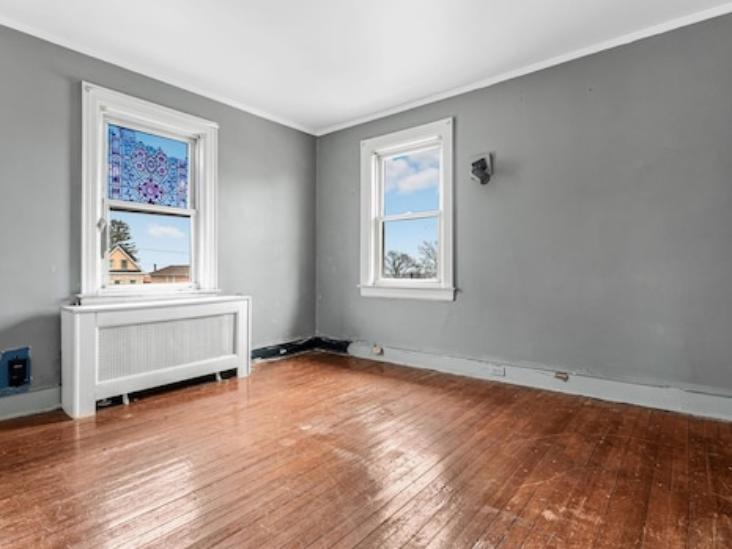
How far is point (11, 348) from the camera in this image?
9.05 feet

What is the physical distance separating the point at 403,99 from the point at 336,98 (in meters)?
0.68

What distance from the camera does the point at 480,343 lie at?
12.3ft

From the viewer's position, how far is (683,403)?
280cm

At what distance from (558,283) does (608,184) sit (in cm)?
83

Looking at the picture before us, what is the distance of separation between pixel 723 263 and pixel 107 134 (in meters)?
4.58

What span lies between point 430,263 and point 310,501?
2.79 m

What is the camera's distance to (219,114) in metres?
3.98

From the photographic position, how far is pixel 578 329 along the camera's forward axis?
3.23 m

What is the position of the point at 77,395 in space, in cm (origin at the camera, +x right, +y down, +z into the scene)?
(-192, 81, 273)

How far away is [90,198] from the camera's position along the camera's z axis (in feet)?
10.2

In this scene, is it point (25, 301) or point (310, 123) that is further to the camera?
point (310, 123)

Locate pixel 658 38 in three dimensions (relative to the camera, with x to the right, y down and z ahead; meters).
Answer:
(2.06, -1.67, 2.89)

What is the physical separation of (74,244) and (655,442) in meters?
4.06

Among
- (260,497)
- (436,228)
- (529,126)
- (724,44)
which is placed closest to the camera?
(260,497)

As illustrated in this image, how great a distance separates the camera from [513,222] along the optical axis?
355cm

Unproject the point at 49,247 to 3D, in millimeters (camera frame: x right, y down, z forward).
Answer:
(-2279, -194, 2930)

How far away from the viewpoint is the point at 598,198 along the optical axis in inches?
123

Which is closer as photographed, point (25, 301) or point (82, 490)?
point (82, 490)

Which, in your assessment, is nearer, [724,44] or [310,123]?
[724,44]

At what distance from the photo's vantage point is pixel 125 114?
10.9 ft

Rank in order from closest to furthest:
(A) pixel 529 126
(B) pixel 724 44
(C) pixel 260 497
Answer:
(C) pixel 260 497, (B) pixel 724 44, (A) pixel 529 126

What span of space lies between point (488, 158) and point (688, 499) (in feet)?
8.95
